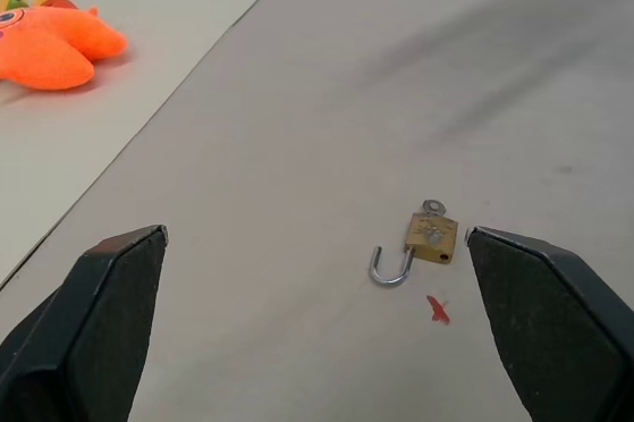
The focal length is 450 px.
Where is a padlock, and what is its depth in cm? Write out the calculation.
Pixel: (431, 231)
Edge pixels: (410, 225), (456, 236)
Size in the image = sqrt((456 - 410)^2 + (236 - 225)^2) = 47 px
True size ≈ 2.4 cm
Distance = focal length * true size / size in the image = 450 * 2.4 / 47 = 23.0 cm
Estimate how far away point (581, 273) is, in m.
0.072
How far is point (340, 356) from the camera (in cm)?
19.4
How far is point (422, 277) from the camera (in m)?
0.219
